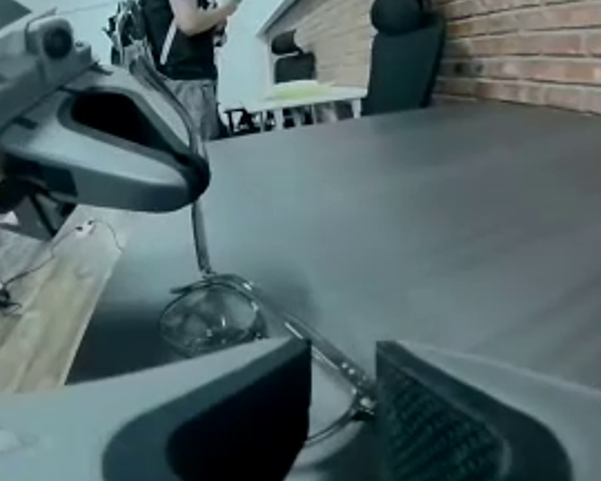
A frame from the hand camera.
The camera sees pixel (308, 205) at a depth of 324 millimetres.
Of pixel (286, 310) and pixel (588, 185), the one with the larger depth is pixel (588, 185).
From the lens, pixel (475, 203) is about 271 millimetres away.
